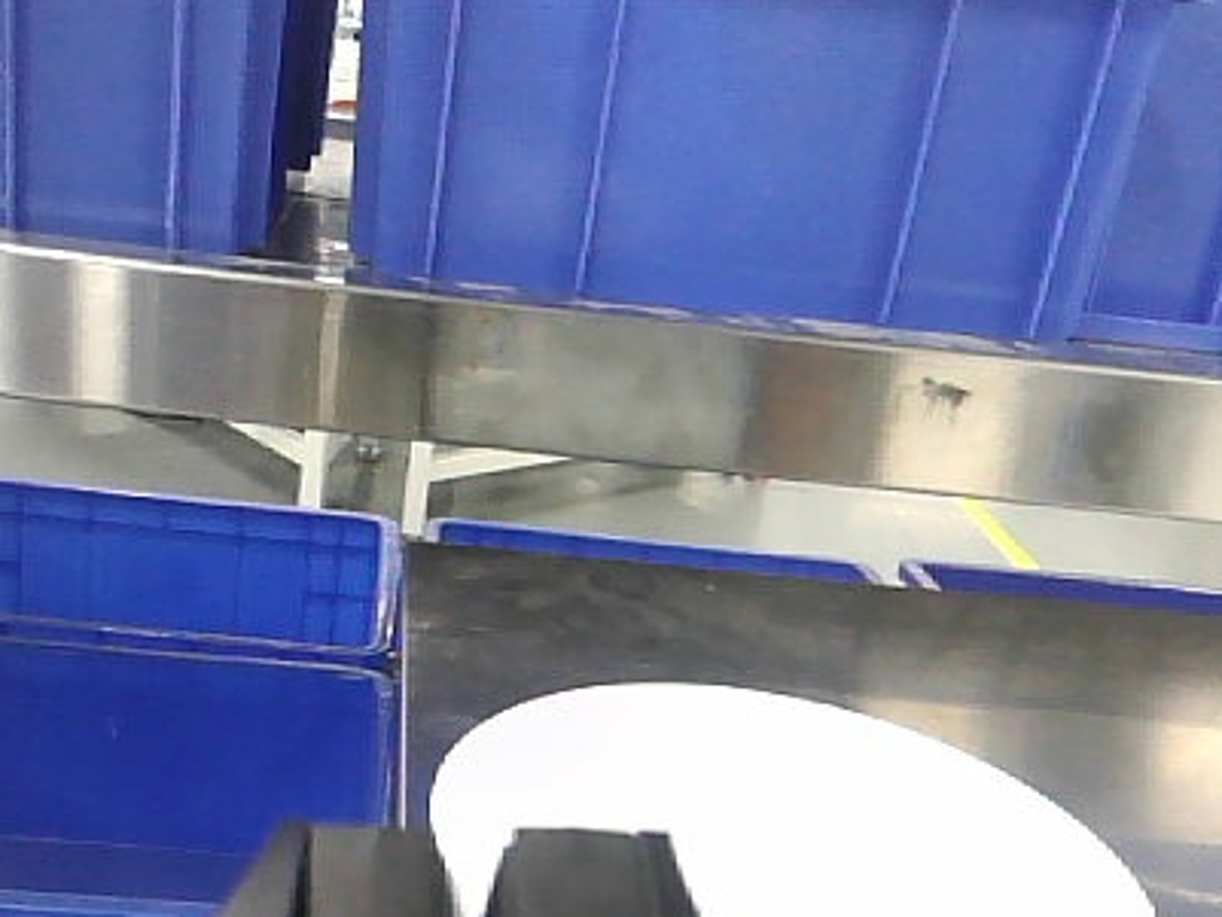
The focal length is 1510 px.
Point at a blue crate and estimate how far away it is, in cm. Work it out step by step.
Position in the image: (775, 126)
Opposite edges: (364, 82), (1129, 146)
Apparent span = √((1129 − 364)² + (146 − 82)²) = 768 px
Physical span ≈ 32.5 cm
Depth = focal length × physical span ÷ apparent span = 1510 × 32.5 ÷ 768 = 63.9 cm
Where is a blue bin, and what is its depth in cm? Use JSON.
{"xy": [59, 562], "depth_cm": 139.3}
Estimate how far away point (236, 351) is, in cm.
58.8
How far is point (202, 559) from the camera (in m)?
1.38
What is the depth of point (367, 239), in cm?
67.6
